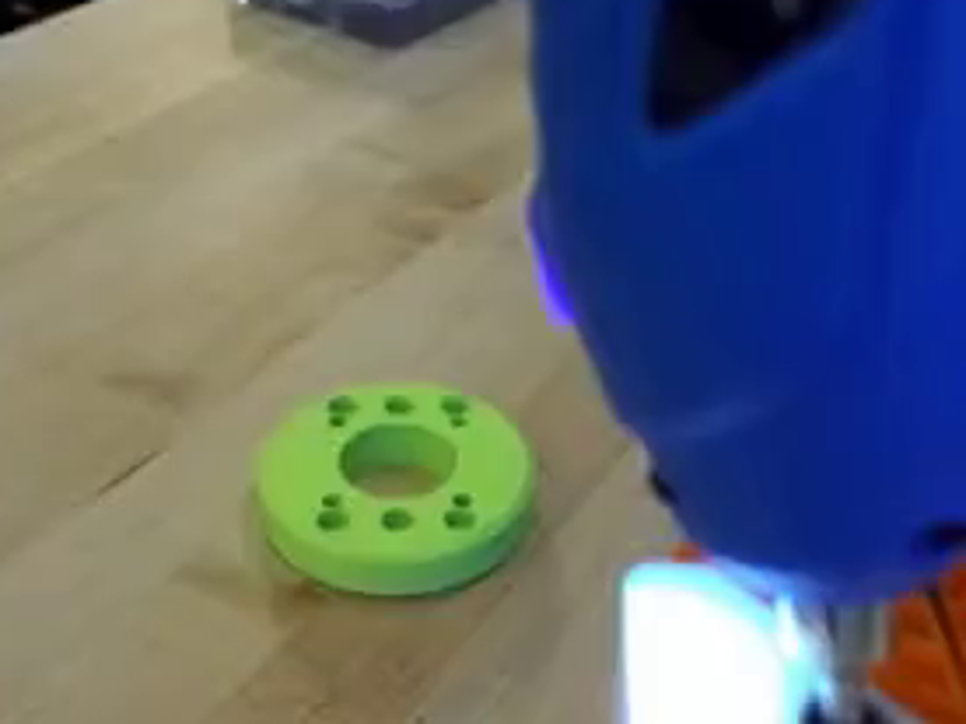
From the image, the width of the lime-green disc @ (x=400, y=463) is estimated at 8.6cm.
